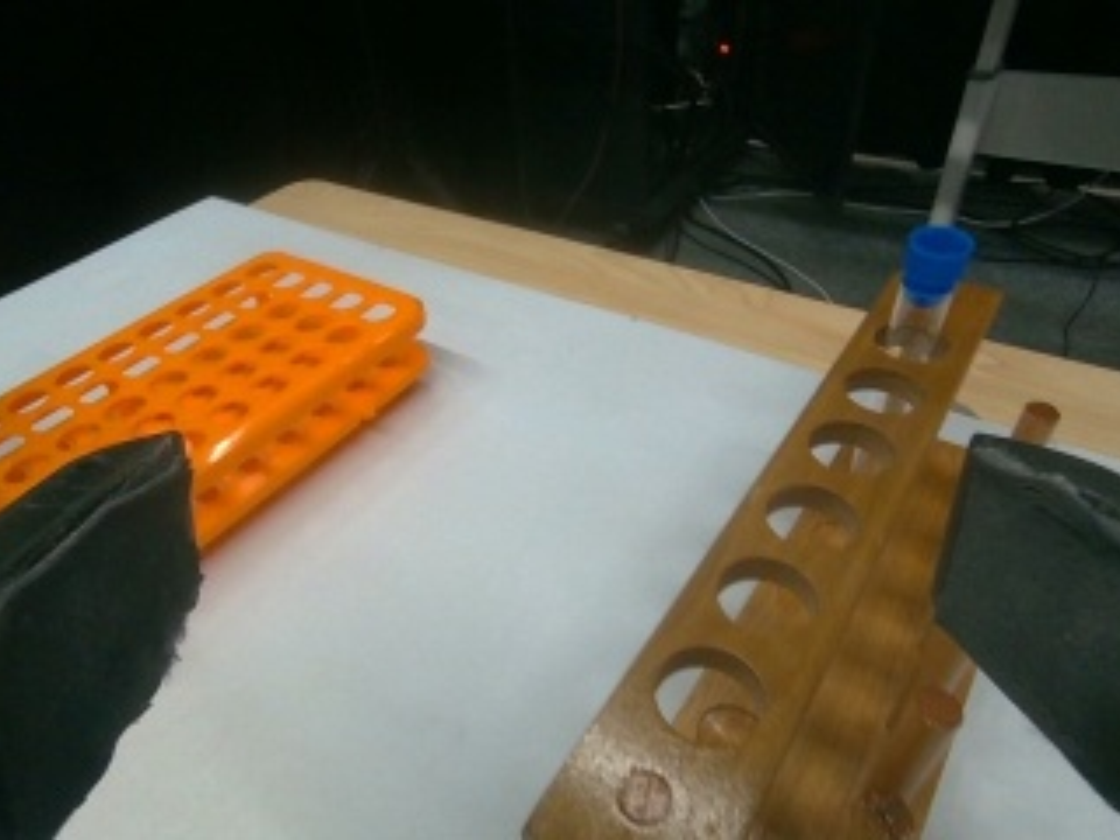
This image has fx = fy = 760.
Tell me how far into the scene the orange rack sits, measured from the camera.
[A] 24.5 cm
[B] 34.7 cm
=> B
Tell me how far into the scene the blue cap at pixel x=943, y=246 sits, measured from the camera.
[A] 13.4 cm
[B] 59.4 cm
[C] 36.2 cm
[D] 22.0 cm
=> D
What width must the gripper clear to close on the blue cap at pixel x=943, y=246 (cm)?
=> 1.6 cm
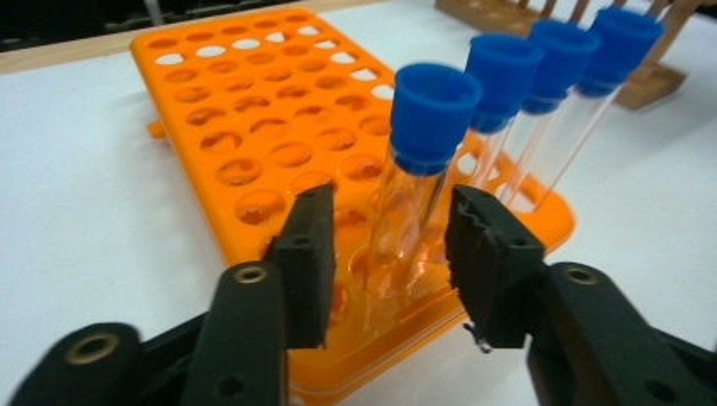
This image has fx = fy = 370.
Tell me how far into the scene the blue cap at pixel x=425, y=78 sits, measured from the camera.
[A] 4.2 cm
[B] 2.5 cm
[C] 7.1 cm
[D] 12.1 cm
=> C
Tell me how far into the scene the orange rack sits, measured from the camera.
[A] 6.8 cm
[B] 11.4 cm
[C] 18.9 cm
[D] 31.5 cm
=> C
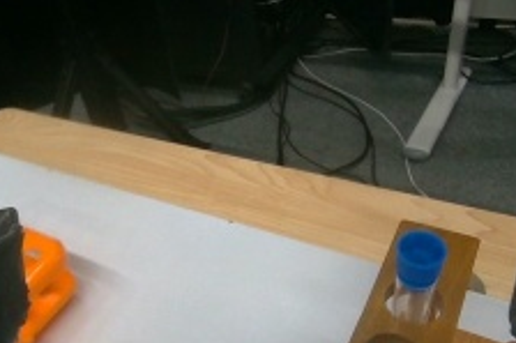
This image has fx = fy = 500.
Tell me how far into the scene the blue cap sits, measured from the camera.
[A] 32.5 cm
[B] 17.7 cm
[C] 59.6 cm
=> B
